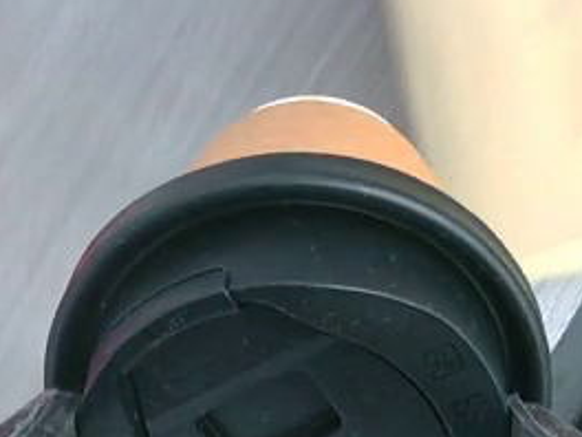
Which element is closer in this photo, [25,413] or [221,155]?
[25,413]

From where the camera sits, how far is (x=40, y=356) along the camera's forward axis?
0.471 meters

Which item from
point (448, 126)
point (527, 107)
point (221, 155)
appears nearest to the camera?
point (221, 155)

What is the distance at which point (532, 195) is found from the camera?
1.108 ft

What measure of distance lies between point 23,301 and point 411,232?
0.381 meters

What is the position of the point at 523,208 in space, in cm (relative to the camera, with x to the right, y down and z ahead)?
(9.3, -0.4, 34.8)

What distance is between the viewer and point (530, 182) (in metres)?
0.336

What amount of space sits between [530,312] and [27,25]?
0.428 metres

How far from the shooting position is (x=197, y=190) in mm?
133

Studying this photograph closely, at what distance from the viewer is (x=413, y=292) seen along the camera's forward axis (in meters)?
0.125

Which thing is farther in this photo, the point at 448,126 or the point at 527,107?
the point at 448,126

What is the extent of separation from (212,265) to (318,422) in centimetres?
3.1

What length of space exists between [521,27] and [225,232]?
0.226 meters

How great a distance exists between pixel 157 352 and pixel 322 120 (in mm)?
79

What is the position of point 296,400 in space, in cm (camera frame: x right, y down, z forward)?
(0.1, 2.8, 13.3)

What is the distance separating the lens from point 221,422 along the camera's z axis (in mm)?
136

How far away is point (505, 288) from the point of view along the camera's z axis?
13.7 centimetres

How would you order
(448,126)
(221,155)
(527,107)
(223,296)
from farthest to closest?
(448,126), (527,107), (221,155), (223,296)

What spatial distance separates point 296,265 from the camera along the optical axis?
0.406 ft

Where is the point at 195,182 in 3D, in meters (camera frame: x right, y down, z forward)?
(-0.015, -0.005, 0.135)

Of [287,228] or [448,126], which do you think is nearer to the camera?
[287,228]

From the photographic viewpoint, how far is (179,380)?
0.131m
